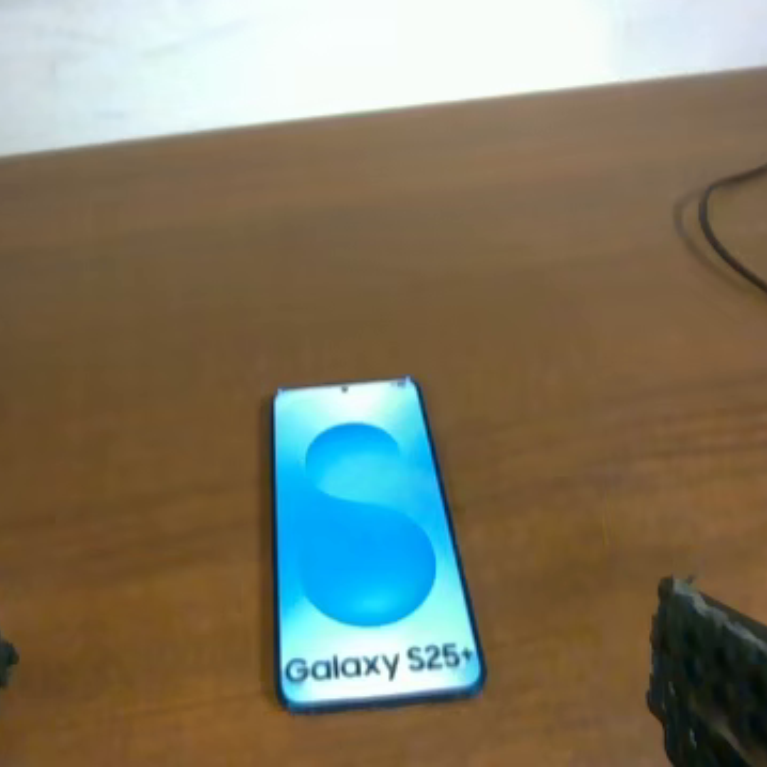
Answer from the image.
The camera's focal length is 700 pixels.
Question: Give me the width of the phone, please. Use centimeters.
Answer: 7.3 centimetres.

